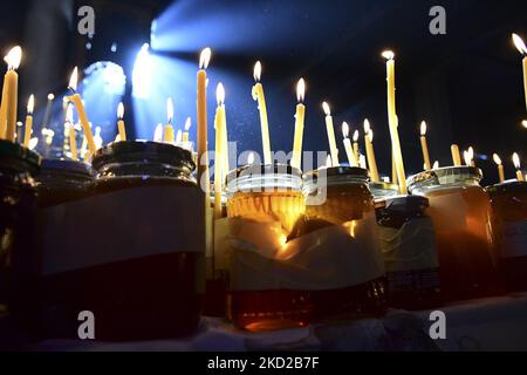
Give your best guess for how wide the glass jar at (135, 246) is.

11.3 cm

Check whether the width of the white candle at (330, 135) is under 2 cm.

Yep

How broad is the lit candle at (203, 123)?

0.7 cm

